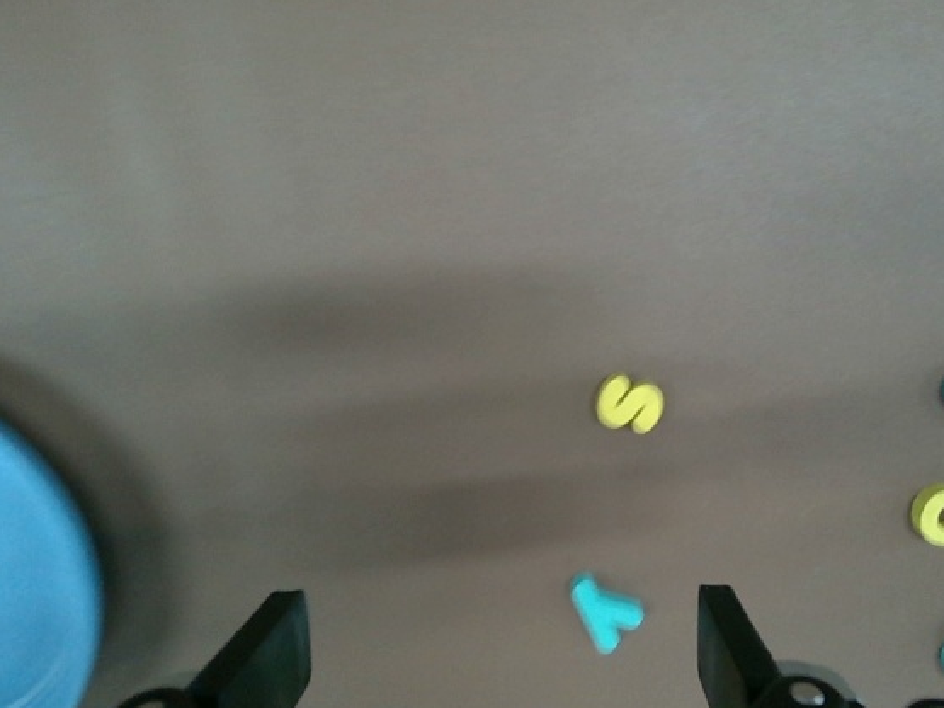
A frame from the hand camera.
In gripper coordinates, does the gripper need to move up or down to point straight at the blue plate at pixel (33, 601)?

down

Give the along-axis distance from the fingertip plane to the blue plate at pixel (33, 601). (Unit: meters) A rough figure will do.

about 0.10 meters

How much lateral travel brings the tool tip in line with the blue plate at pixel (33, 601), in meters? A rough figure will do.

0.20 meters left

